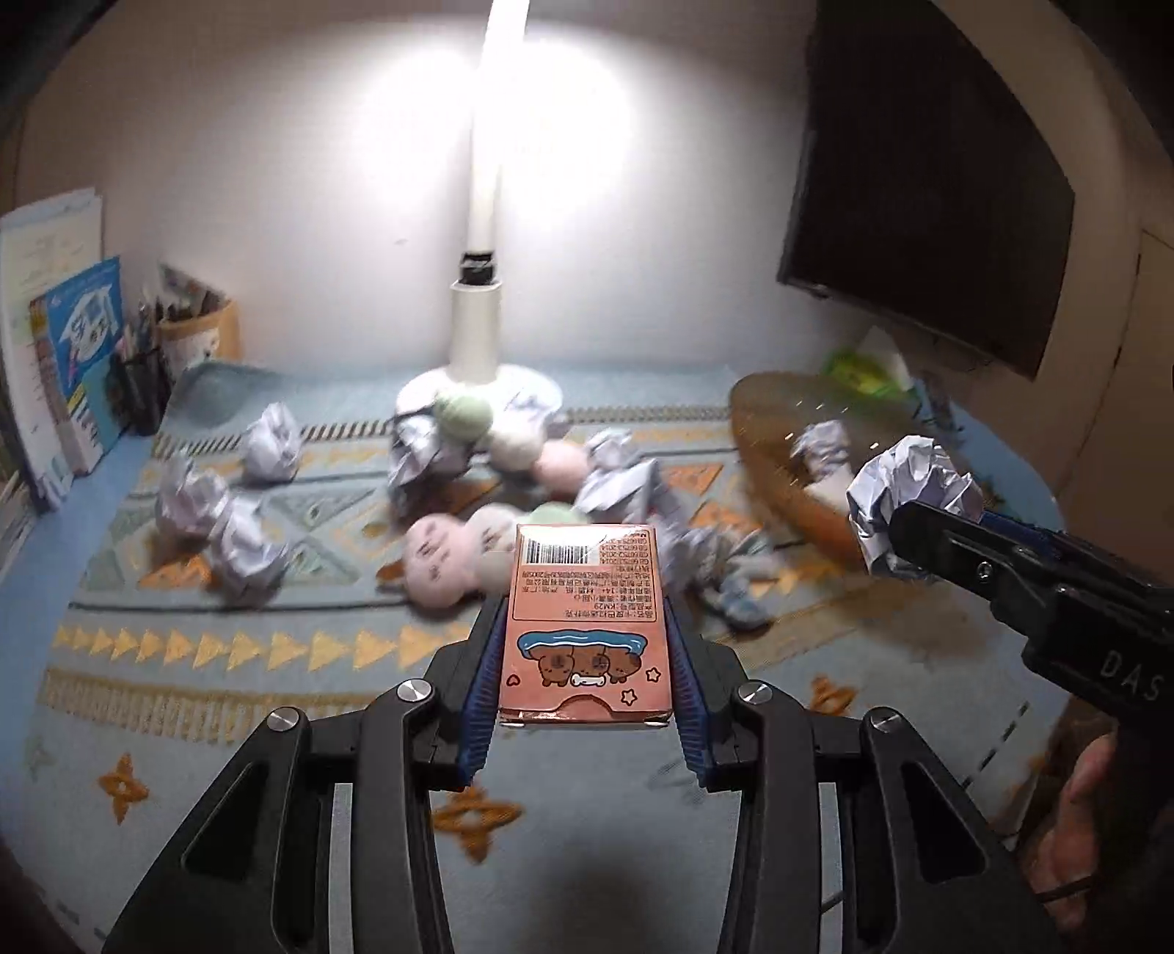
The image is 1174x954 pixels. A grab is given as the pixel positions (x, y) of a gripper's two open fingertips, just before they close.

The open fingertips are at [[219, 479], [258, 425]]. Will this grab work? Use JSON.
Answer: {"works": false, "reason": "slips"}

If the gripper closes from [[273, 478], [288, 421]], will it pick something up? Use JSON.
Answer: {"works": true}

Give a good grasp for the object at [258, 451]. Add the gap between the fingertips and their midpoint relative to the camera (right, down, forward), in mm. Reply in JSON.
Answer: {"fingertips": [[230, 465], [312, 434]], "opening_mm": 76, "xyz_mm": [-247, -33, 295]}

